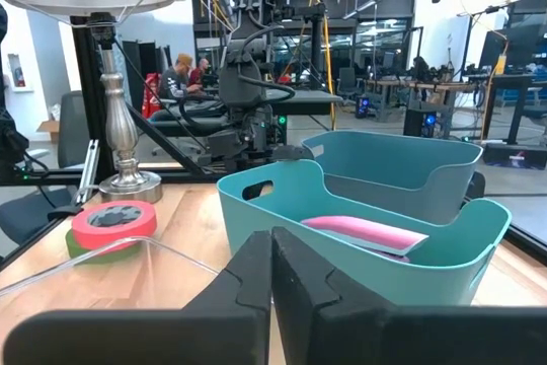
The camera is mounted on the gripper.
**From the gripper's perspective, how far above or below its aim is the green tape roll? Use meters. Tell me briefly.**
Looks like 0.201 meters down.

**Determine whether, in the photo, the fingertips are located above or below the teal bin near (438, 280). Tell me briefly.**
The fingertips appear above the teal bin near (438, 280) in the photo.

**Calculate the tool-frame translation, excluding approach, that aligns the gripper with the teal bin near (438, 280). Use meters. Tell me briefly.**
Go 0.121 meters right and 0.080 meters down.

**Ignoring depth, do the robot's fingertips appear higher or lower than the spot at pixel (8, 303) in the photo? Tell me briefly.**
In the photo, the robot's fingertips appear higher than the spot at pixel (8, 303).

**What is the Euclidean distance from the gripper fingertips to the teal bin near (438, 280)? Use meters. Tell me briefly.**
My estimate: 0.167 meters.

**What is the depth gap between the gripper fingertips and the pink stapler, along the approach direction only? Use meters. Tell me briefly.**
Looks like 0.214 meters.

